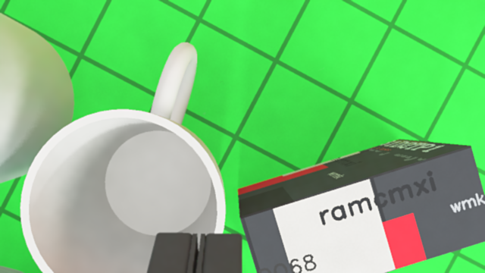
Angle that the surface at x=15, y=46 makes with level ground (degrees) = 88
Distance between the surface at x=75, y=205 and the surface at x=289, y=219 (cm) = 11.8
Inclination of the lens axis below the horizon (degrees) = 87
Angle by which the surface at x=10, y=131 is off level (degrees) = 89
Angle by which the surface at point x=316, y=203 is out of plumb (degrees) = 90
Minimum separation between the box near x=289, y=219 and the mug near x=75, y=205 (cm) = 0.7
